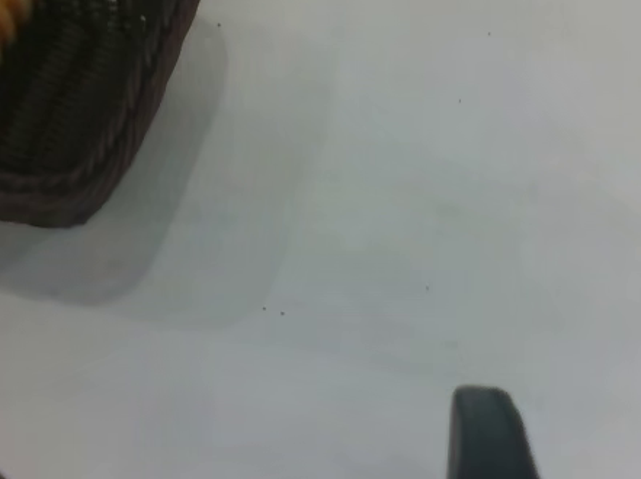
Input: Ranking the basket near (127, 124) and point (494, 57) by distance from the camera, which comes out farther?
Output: point (494, 57)
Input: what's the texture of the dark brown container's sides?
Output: woven, like wicker
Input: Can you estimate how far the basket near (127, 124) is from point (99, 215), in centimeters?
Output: 10.2 centimeters
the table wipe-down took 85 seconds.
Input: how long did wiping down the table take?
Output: it took 85 seconds.
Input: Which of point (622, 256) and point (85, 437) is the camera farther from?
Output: point (622, 256)
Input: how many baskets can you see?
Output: there is one basket.
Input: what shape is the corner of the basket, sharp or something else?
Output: rounded
